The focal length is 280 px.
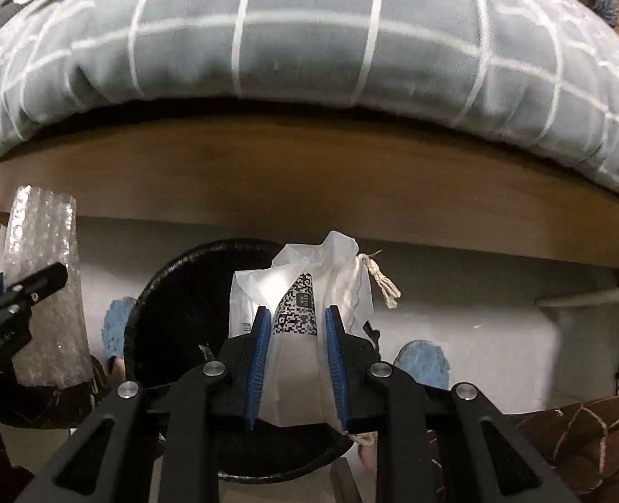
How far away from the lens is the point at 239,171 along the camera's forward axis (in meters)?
0.20

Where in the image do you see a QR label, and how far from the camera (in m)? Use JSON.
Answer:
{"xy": [300, 296], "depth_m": 0.122}

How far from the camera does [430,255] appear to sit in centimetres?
55.0

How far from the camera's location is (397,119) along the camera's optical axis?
146 mm

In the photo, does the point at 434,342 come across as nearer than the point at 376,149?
No

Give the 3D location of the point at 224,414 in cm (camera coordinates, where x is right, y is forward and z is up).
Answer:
(-2.1, 6.1, -4.2)

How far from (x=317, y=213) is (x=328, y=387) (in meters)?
0.17

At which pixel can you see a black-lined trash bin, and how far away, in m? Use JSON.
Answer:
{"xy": [165, 314], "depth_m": 0.315}

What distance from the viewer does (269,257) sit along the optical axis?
1.016 ft

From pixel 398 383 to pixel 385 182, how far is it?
15.4cm

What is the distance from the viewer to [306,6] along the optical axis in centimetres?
7.5

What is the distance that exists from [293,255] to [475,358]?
1.801 ft

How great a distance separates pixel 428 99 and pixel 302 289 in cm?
9.9

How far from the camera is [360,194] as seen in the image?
0.21 metres

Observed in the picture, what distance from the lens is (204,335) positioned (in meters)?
0.40

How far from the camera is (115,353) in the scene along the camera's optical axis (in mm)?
456

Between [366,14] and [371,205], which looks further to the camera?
[371,205]

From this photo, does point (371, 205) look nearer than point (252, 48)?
No

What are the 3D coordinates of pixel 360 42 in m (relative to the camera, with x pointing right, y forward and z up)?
(0.019, 0.081, 0.076)
